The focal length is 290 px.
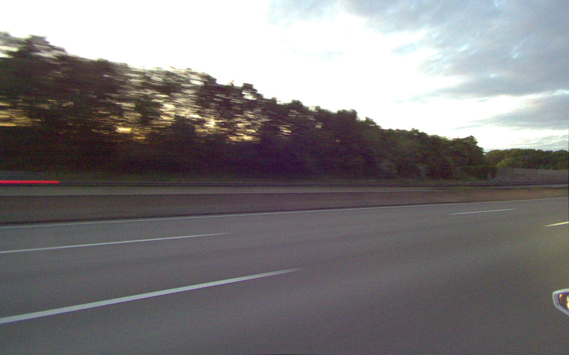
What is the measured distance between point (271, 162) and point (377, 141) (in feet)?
81.0

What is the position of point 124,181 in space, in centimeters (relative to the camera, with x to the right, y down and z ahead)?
(-1574, 19, 2823)

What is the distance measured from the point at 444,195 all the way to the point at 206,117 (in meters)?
30.5

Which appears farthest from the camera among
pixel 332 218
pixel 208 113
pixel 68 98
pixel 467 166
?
pixel 467 166

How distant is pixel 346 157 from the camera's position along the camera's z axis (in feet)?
165

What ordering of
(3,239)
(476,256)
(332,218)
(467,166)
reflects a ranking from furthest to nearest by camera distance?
(467,166) > (332,218) > (3,239) > (476,256)

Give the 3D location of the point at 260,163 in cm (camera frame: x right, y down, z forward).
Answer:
(-366, -217, 4027)

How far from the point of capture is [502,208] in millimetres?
17107

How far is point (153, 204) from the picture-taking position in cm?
1087

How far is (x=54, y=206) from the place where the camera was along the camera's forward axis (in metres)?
9.35

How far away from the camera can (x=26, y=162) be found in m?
28.3

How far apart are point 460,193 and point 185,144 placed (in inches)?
1148

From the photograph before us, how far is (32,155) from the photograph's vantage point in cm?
2878

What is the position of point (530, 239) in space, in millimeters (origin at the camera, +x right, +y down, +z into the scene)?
(6566, 1547, 7871)

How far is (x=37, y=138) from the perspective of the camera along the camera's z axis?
96.1ft

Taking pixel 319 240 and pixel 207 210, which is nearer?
pixel 319 240

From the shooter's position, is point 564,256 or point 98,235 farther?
point 98,235

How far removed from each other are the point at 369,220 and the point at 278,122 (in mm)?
38595

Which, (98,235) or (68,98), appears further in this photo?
(68,98)

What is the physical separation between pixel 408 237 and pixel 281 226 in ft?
12.1

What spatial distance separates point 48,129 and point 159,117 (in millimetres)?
10807

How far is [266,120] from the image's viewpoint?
45.7m

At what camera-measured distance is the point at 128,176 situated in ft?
103
